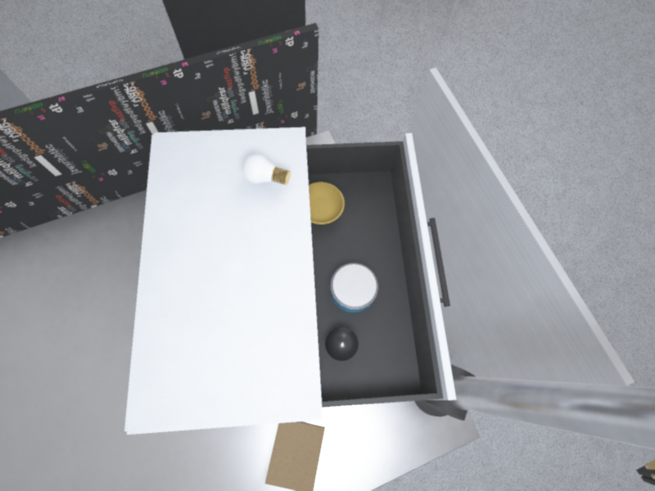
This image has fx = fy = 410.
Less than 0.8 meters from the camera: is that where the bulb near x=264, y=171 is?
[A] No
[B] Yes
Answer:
[B] Yes
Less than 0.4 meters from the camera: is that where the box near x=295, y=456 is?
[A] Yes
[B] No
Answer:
[B] No
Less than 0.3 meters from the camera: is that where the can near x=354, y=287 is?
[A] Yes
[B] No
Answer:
[B] No
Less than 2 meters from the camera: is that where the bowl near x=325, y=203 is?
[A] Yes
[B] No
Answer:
[A] Yes
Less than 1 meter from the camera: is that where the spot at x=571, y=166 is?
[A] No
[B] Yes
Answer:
[A] No
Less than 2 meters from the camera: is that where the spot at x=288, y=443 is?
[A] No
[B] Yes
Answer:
[B] Yes
